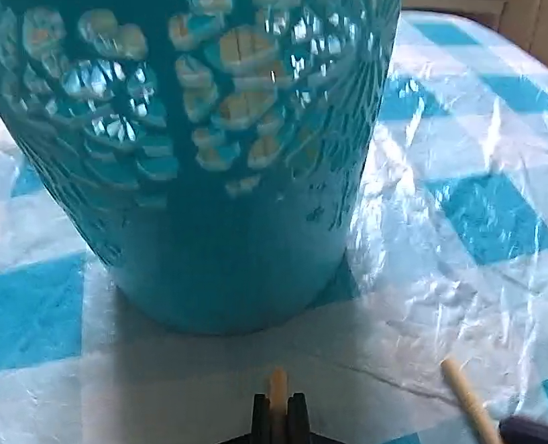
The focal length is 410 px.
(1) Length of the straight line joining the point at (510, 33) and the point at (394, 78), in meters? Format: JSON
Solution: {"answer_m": 0.854}
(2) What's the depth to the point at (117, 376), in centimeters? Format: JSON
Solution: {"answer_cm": 13.3}
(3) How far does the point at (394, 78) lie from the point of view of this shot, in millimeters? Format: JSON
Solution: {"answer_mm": 279}
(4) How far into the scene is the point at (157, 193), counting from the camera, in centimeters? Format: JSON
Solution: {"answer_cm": 8.7}
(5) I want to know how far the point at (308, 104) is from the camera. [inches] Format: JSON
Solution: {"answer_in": 3.3}
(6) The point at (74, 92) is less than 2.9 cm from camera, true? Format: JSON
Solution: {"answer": false}
